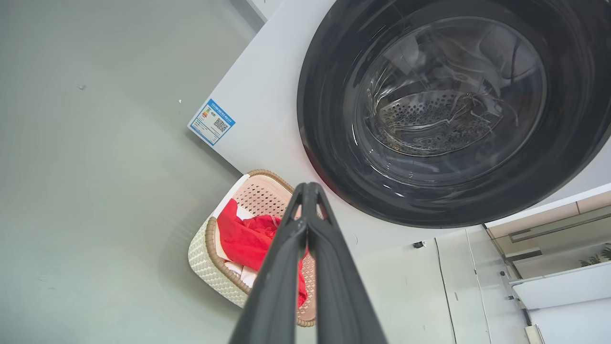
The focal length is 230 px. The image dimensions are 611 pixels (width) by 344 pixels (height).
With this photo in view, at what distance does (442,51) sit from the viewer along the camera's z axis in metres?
0.367

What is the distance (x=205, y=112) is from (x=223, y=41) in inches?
20.01

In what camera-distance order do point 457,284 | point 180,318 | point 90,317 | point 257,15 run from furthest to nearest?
point 457,284, point 257,15, point 180,318, point 90,317

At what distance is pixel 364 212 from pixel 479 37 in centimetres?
38.0

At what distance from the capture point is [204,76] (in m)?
0.715

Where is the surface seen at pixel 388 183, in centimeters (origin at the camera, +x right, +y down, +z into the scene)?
(17.7, -0.1, 50.6)

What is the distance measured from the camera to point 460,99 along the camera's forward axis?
1.338ft

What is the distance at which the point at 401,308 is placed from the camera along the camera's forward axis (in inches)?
40.40

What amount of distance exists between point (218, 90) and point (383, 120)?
344mm

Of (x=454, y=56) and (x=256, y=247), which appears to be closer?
(x=454, y=56)

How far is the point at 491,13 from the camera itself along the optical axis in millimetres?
296

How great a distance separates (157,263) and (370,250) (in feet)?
1.748

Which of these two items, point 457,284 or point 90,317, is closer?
point 90,317

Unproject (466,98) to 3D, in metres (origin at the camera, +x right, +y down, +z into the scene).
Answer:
(0.282, -0.151, 0.403)

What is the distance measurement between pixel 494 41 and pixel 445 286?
1.623m

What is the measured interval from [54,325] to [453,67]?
717mm

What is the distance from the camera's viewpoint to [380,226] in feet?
1.988

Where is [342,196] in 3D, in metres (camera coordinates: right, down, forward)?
(0.080, 0.028, 0.523)

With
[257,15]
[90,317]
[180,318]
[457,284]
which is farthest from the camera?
[457,284]

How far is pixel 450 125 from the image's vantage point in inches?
17.42

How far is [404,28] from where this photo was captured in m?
0.342

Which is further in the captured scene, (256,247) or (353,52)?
(256,247)

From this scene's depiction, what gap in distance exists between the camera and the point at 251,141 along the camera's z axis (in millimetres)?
537
